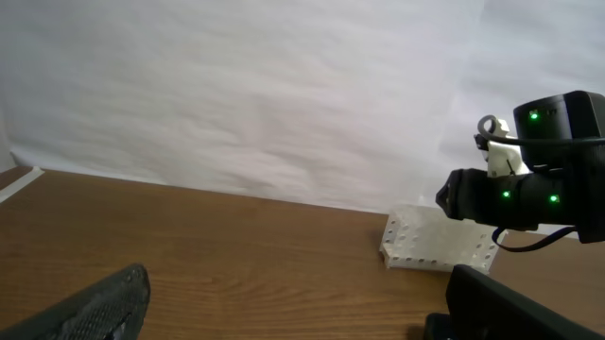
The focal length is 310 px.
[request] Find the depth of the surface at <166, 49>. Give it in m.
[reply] 0.554
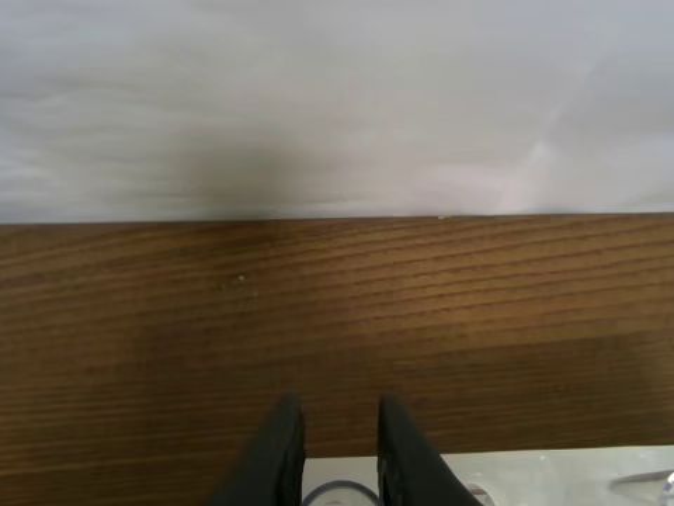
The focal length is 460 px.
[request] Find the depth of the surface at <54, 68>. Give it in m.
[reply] 0.174
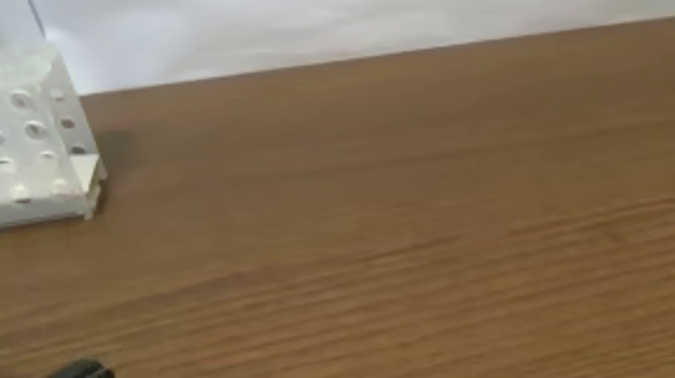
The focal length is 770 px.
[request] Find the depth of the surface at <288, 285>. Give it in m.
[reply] 0.395
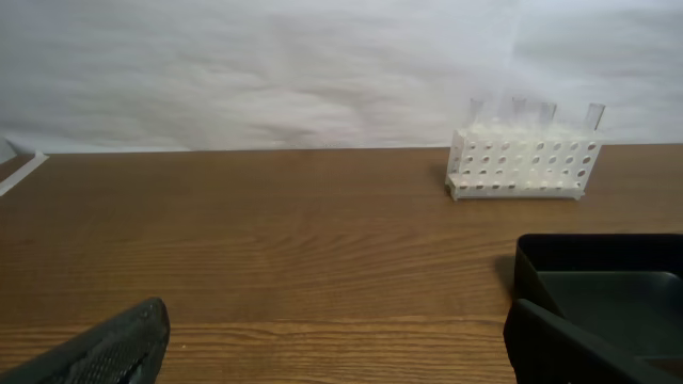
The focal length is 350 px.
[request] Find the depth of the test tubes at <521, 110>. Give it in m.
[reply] 0.606
